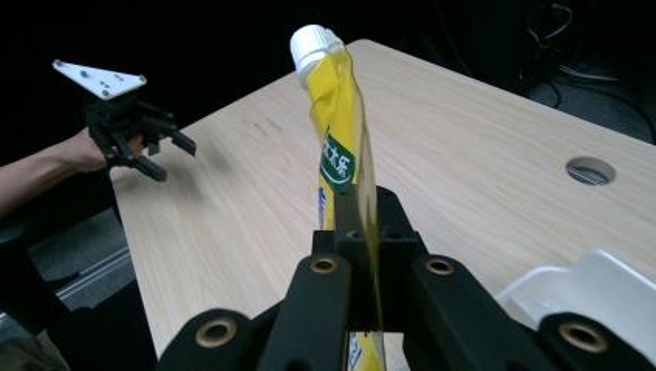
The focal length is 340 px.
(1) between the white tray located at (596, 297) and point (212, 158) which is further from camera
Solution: Point (212, 158)
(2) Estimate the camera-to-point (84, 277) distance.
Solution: About 128.9 cm
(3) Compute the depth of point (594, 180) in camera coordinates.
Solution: About 39.9 cm
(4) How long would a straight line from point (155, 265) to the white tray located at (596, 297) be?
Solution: About 46.8 cm
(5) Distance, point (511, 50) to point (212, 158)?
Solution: About 131.4 cm
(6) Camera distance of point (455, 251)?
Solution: About 36.2 cm
